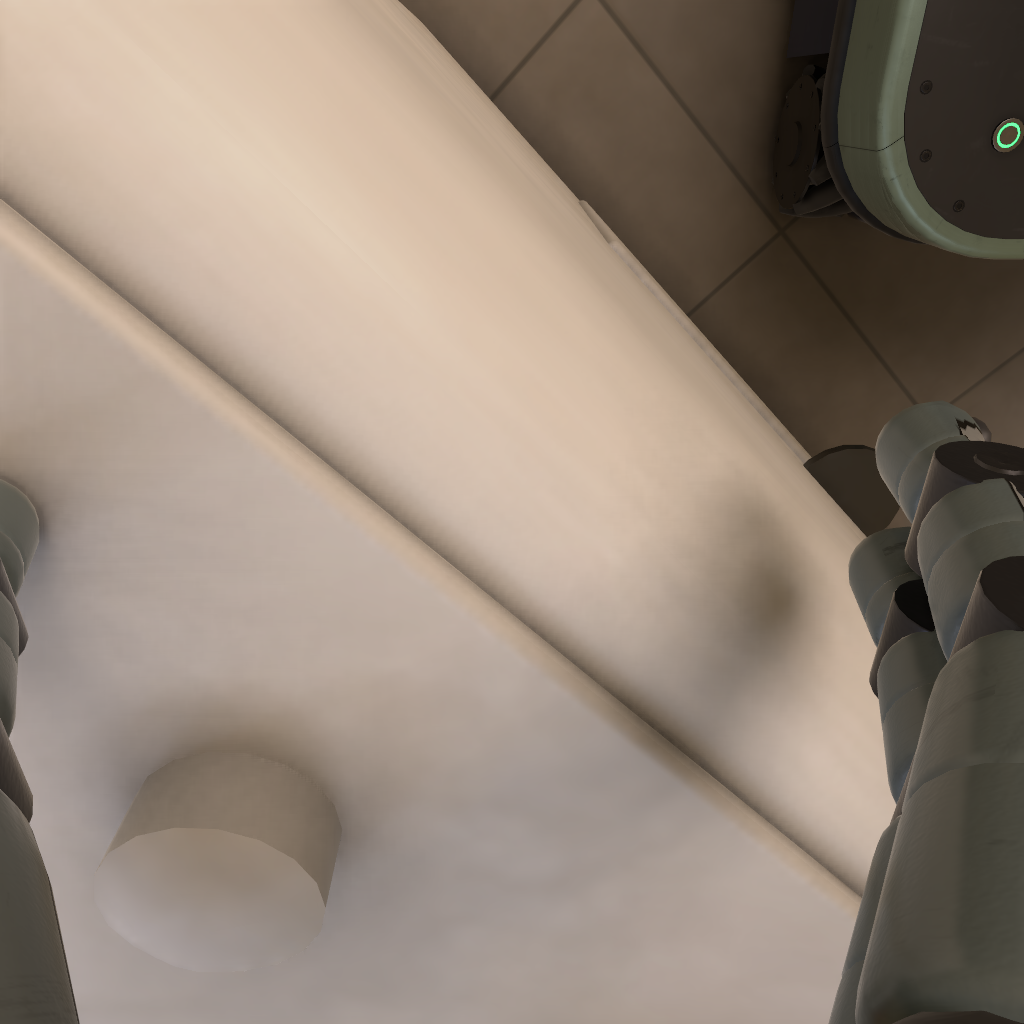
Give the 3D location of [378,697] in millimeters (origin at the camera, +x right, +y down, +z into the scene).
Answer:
(-26, 36, 147)

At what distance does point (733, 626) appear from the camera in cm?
15.7

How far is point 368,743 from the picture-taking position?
0.501ft

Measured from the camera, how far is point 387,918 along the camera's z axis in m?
0.180

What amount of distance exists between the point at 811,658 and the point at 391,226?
0.123 m

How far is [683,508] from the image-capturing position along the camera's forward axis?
0.497 ft

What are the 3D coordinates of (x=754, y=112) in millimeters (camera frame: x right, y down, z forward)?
(237, -391, 748)

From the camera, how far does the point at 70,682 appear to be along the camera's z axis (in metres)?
0.144

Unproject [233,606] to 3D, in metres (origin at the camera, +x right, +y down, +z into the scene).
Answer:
(-0.050, 0.017, 0.136)

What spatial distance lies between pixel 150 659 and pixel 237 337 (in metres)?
0.063

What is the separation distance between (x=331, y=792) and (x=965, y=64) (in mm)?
609

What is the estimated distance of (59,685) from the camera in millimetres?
144

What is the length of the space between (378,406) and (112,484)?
0.147ft

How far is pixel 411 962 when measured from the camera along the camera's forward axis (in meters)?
0.188

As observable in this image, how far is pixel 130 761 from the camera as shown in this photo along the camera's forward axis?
154 millimetres

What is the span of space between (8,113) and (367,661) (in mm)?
101

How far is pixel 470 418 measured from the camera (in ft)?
0.436

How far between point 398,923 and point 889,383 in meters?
0.877

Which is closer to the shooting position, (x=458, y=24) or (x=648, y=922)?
(x=648, y=922)

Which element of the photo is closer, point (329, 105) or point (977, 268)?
point (329, 105)

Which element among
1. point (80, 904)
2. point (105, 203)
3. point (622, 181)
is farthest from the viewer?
point (622, 181)

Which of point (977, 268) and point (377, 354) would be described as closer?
point (377, 354)

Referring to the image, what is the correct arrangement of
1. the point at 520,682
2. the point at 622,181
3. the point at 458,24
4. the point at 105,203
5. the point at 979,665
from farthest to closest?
the point at 622,181, the point at 458,24, the point at 520,682, the point at 105,203, the point at 979,665
